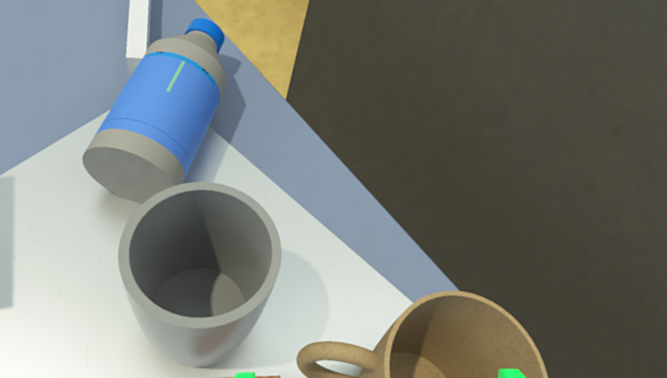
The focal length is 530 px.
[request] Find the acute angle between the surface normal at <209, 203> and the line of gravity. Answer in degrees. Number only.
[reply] 89
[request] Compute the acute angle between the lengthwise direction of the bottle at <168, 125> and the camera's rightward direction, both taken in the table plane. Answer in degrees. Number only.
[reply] 77
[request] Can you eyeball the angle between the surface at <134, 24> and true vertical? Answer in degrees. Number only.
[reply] 90
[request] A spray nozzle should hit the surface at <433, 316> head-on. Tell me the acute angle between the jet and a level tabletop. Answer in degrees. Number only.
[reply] 4
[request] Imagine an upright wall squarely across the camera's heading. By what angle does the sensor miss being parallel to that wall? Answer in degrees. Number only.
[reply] 56
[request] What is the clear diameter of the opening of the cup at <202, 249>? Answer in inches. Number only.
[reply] 2.7
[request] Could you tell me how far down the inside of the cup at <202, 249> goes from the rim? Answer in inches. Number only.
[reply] 3.8
